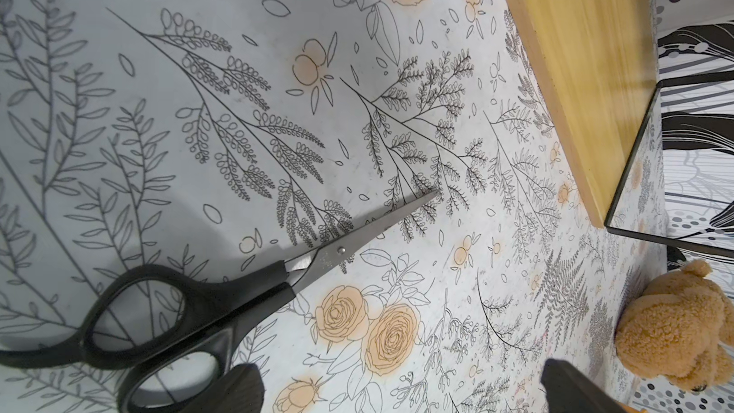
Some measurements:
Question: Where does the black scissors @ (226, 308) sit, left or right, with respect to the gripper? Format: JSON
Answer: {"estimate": "left"}

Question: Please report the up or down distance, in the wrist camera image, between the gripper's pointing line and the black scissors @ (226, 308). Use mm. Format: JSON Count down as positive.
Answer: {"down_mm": -8}

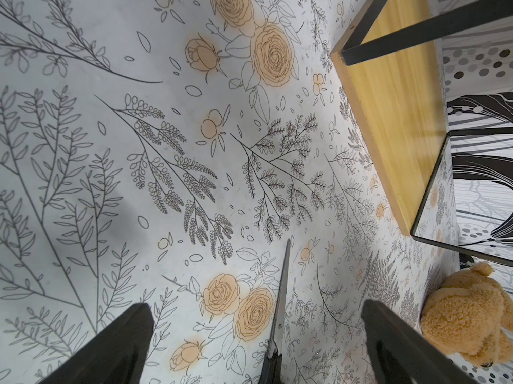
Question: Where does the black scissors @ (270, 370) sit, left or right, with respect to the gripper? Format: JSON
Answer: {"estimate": "right"}

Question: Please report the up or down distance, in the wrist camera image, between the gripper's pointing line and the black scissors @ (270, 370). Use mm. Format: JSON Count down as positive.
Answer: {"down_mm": 131}

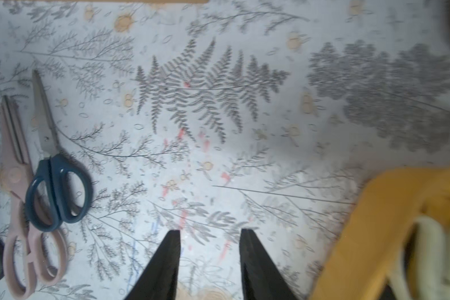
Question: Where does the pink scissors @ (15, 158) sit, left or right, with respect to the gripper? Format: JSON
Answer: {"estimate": "left"}

